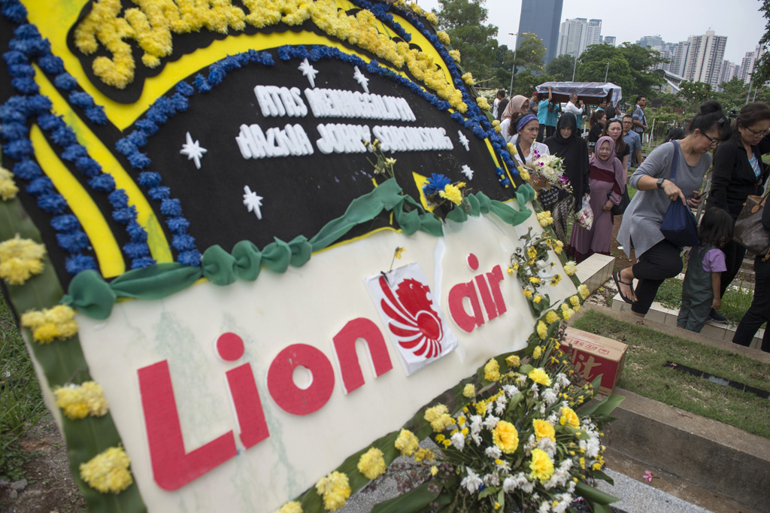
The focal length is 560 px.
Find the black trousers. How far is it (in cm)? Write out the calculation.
Pixel: (654, 273)
Edge pixels: (634, 311), (670, 243)
Apparent span = sqrt((670 - 634)^2 + (311 - 243)^2) = 77 px
Physical span ≈ 49.2 cm
Distance = focal length * physical span / apparent span = 560 * 49.2 / 77 = 357.8 cm
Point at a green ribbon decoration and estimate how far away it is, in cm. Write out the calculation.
Pixel: (277, 251)
Edge pixels: (61, 301), (531, 189)
Apparent span = sqrt((531 - 61)^2 + (301 - 189)^2) = 483 px
Physical span ≈ 145.6 cm
Distance = focal length * physical span / apparent span = 560 * 145.6 / 483 = 168.8 cm
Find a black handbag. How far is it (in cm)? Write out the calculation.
Pixel: (679, 217)
Edge pixels: (673, 141), (682, 247)
Apparent span = sqrt((682 - 673)^2 + (247 - 141)^2) = 106 px
Physical span ≈ 64.3 cm
Distance = focal length * physical span / apparent span = 560 * 64.3 / 106 = 339.7 cm
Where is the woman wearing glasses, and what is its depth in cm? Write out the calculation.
Pixel: (659, 203)
Edge pixels: (626, 300), (707, 101)
Apparent span = sqrt((707 - 626)^2 + (300 - 101)^2) = 215 px
Physical span ≈ 135.1 cm
Distance = focal length * physical span / apparent span = 560 * 135.1 / 215 = 351.9 cm
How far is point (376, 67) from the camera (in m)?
2.310
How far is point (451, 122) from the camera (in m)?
2.596
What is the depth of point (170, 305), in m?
1.567
